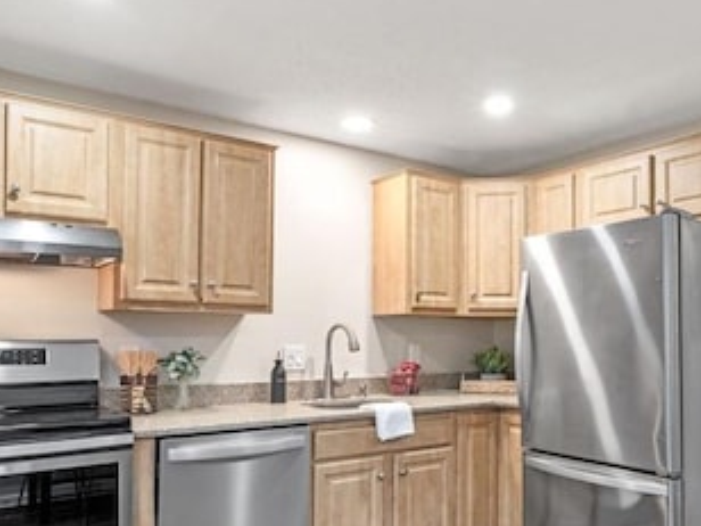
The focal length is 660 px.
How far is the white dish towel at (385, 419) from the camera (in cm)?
322.5
